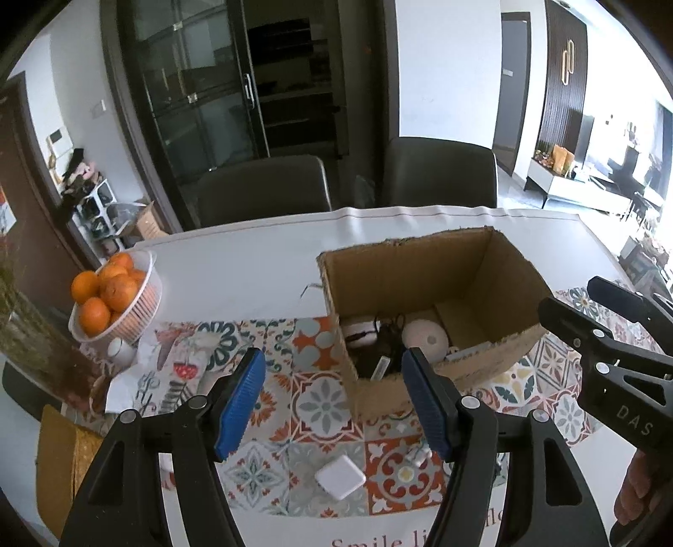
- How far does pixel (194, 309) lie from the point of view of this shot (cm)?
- 43.5 centimeters.
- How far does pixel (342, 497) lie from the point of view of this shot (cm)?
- 21.0 centimeters.
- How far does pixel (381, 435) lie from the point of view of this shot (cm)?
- 27.8 centimeters.
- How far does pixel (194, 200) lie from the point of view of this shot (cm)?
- 154.2 centimeters.
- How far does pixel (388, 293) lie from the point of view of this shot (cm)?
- 33.9 centimeters.
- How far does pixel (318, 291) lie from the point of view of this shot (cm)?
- 44.1 centimeters.
